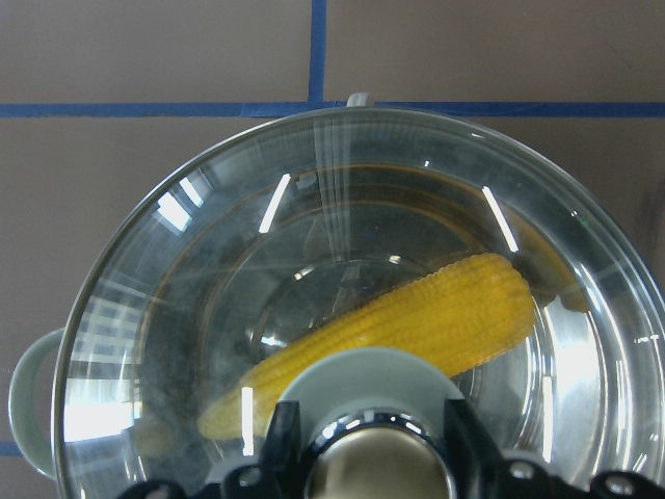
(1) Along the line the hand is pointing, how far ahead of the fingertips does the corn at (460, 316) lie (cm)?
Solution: 6.8
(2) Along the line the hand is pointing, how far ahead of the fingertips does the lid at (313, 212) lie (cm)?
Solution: 9.8
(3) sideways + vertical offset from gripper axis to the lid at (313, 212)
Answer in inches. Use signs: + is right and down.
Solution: -0.9, -2.7
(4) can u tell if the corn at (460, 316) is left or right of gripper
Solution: right
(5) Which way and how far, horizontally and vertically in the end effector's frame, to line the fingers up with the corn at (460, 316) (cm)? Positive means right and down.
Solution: 4.7, -2.1
